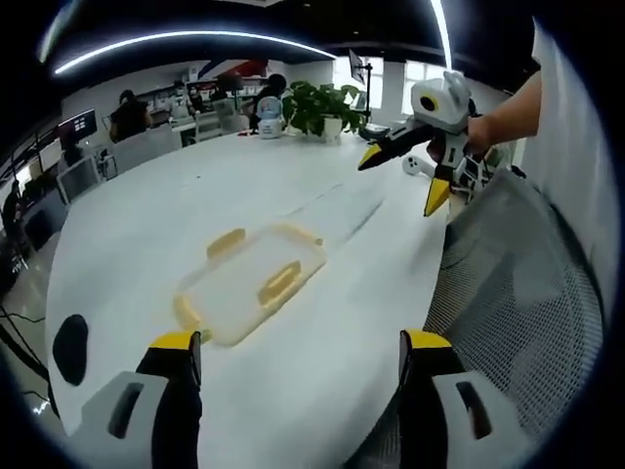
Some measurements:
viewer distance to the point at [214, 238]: 29.4 cm.
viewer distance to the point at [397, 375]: 14.5 cm.
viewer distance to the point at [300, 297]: 22.0 cm.
